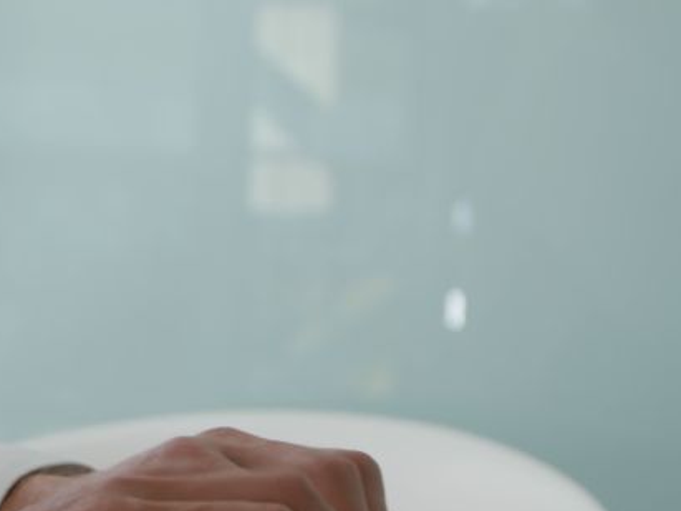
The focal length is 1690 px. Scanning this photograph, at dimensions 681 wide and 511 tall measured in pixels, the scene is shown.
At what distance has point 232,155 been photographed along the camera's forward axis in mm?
3071

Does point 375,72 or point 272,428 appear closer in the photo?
point 272,428

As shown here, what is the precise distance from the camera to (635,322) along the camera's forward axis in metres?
2.90

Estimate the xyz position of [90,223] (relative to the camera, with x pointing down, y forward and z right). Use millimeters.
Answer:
(-61, 3152, -468)

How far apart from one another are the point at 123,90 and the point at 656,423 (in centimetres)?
113

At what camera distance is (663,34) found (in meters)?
2.87

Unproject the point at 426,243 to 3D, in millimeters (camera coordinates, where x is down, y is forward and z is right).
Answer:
(-21, 2980, 149)

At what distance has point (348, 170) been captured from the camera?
9.91ft

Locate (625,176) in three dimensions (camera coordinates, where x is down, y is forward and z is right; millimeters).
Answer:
(-131, 2900, 474)

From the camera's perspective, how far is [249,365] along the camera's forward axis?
3090 millimetres

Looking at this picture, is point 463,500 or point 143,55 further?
point 143,55

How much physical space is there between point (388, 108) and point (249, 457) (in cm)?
231

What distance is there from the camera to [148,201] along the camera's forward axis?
10.2 feet

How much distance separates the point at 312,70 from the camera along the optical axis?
3042mm

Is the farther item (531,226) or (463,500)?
(531,226)

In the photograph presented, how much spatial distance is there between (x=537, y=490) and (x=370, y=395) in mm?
1169

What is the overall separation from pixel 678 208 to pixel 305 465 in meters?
2.24

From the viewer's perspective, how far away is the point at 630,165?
2895mm

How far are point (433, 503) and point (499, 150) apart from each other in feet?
3.66

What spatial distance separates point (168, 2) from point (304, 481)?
2.54 m

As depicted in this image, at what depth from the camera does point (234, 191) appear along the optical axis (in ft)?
10.1
